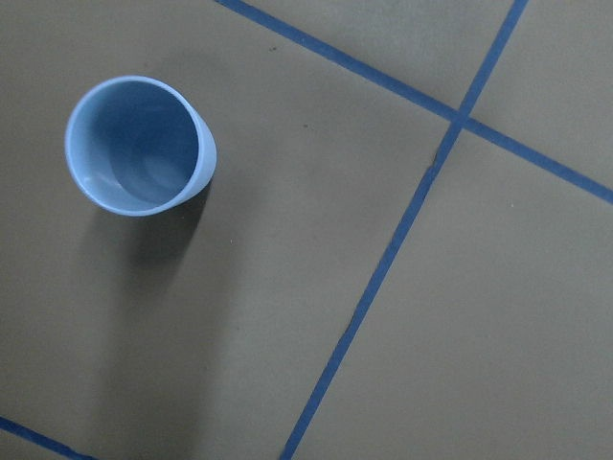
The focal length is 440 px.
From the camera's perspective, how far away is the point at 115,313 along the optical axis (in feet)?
1.20

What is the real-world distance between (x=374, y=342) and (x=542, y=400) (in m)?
0.16

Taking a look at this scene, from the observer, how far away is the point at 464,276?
14.60 inches

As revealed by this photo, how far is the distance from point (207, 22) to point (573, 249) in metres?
0.35

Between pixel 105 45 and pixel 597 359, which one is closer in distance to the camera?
pixel 105 45

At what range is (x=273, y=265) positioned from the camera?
366mm

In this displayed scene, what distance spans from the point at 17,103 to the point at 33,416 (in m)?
0.26

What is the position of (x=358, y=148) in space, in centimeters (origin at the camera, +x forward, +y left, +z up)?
(35.8, -4.1, 6.5)

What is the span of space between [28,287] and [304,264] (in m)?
0.23

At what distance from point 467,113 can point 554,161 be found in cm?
8.2

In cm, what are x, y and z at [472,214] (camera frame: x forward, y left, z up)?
(36.6, -13.6, 1.2)

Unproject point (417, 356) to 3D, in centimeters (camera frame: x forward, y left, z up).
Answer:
(37.7, -9.3, -10.9)

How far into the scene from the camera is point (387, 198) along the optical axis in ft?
1.19

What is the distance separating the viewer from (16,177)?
35.3 cm

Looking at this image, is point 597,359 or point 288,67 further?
point 597,359

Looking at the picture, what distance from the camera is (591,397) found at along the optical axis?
1.260 ft

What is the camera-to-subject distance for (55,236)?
358 mm

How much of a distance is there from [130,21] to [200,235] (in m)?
0.17

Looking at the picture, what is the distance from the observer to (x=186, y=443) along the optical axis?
1.243 feet

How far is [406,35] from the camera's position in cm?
34.9
